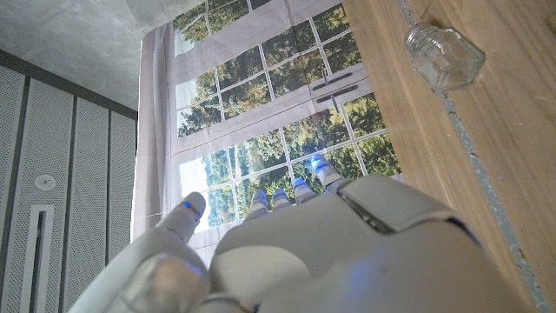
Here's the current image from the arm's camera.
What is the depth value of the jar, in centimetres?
23.0

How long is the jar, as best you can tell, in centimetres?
10.2

